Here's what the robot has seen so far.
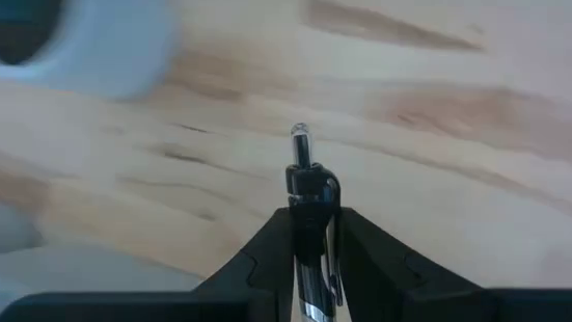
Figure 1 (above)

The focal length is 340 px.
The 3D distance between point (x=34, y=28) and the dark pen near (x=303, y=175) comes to 174 millimeters.
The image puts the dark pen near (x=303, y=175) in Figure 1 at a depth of 95 millimeters.
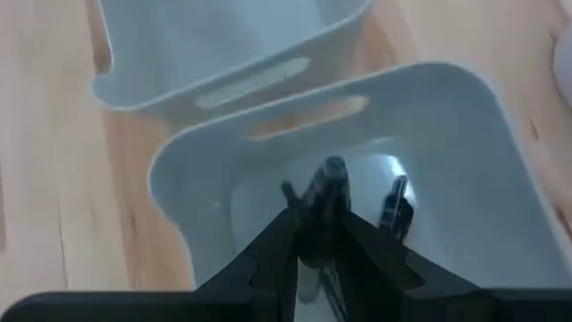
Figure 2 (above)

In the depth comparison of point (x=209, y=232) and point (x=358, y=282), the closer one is point (x=358, y=282).
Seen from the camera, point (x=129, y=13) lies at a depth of 234 millimeters.
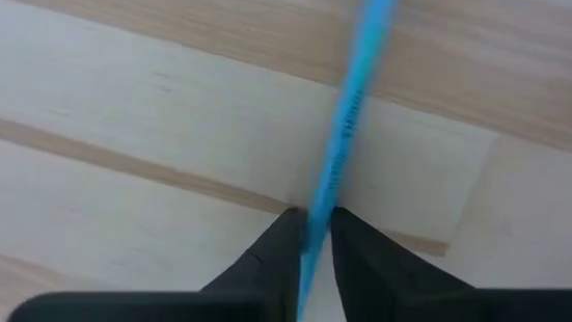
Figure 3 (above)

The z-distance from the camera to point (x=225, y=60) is 91 millimeters.
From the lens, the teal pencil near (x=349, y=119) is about 91 millimeters away.
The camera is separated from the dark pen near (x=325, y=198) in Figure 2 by 85 millimeters.
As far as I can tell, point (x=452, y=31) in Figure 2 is 212 millimeters from the camera.
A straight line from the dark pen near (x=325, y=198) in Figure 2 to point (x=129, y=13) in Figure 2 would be 222 millimeters long.
